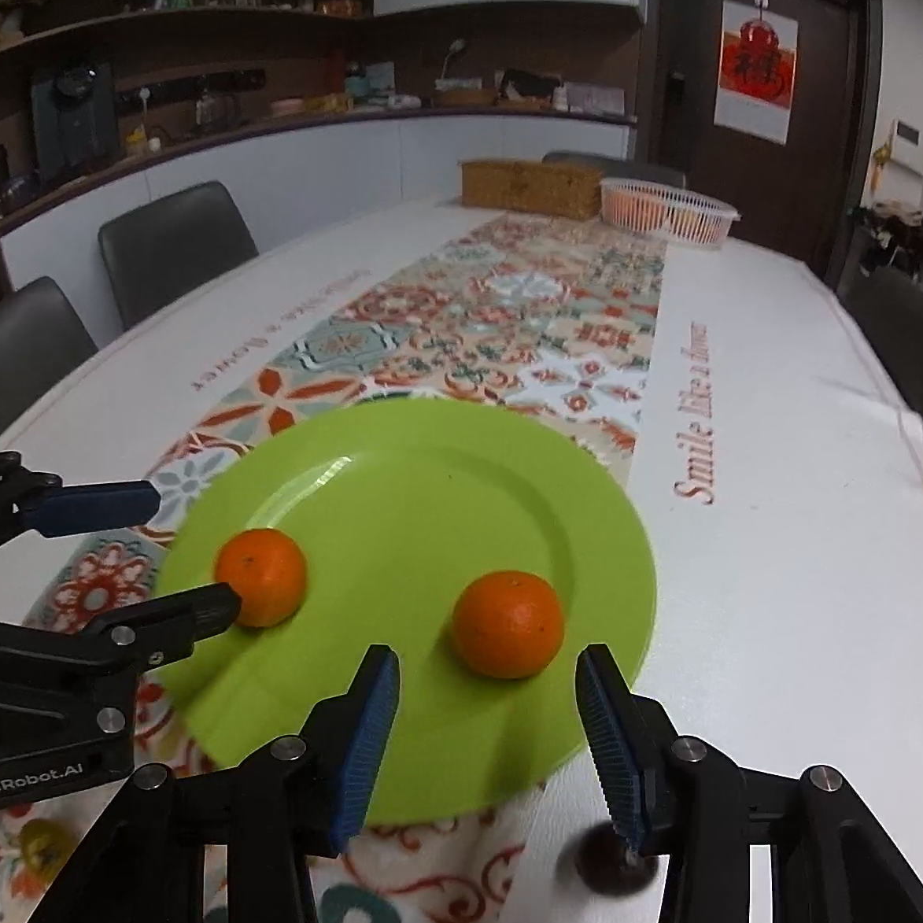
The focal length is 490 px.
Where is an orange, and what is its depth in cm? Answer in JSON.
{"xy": [509, 618], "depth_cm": 15.8}
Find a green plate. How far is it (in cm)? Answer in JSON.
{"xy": [404, 500], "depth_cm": 23.9}
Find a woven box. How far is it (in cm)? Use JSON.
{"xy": [557, 188], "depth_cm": 71.4}
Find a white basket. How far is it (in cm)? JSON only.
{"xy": [684, 216], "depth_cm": 65.1}
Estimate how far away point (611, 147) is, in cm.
130.0
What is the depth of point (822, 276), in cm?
154.7
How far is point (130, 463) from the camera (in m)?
0.273
